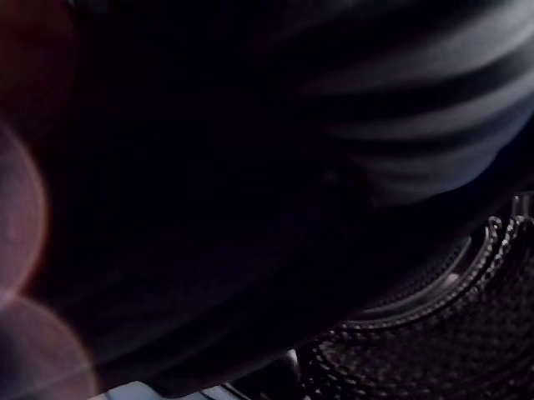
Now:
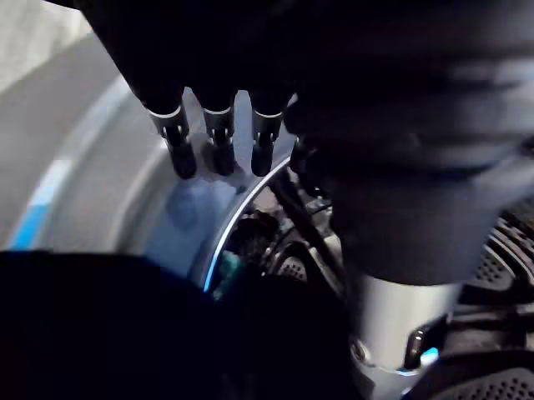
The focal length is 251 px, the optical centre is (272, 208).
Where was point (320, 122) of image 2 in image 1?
moved
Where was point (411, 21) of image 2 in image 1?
on the gripper
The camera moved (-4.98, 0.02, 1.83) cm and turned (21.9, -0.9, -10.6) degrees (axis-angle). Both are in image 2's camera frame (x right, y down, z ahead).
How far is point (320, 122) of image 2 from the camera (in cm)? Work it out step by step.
Same point in image 1: it moved, so can't triangulate
Depth: about 6.5 cm
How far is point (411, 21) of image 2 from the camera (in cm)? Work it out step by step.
Same point in image 1: it moves with the camera, so can't triangulate
Depth: about 4.7 cm
